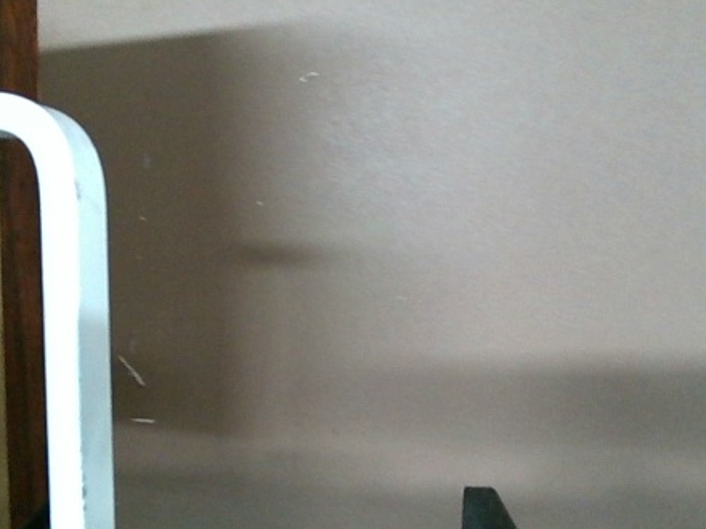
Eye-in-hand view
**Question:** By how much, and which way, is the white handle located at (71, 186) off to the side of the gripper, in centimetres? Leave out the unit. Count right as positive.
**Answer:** -3.7

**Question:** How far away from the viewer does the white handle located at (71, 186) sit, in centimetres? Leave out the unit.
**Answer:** 11.7

